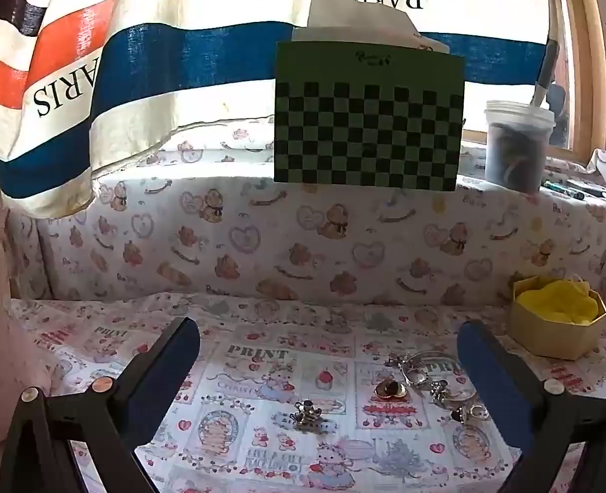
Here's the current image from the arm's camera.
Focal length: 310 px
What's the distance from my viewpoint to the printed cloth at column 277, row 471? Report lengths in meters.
0.149
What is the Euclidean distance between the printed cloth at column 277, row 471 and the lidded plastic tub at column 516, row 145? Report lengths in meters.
0.382
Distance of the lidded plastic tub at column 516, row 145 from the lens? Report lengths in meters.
0.273
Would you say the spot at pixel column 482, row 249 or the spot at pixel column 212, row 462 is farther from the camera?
spot at pixel column 482, row 249
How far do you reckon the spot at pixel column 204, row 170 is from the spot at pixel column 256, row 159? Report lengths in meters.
0.089
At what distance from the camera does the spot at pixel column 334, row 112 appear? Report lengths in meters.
0.247
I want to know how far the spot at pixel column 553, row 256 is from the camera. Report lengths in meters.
0.291
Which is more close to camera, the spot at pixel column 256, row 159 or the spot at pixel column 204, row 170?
spot at pixel column 204, row 170
